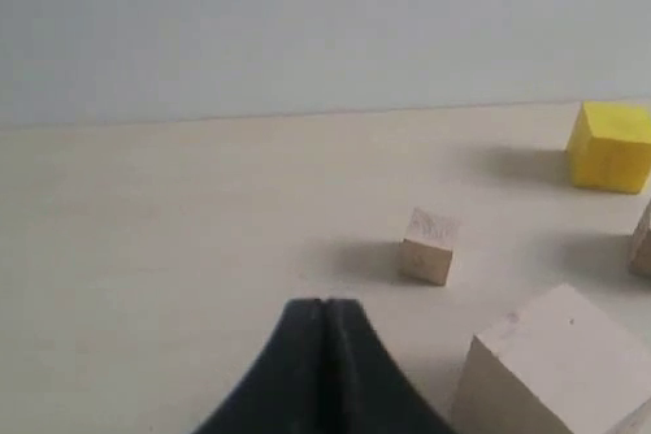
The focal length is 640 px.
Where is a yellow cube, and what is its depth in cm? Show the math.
Location: (615, 146)
Edges: (608, 190), (620, 104)
Apparent size = √((620 − 608)² + (190 − 104)²) = 87 px
True size ≈ 8.3 cm
Distance = focal length × true size / apparent size = 640 × 8.3 / 87 = 61.1 cm
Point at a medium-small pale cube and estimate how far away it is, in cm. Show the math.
Location: (426, 247)
Edges: (418, 279), (438, 215)
Apparent size = √((438 − 418)² + (279 − 215)²) = 67 px
True size ≈ 5.2 cm
Distance = focal length × true size / apparent size = 640 × 5.2 / 67 = 49.7 cm
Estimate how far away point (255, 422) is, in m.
0.076
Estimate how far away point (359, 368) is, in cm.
9.0
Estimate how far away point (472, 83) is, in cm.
69.2
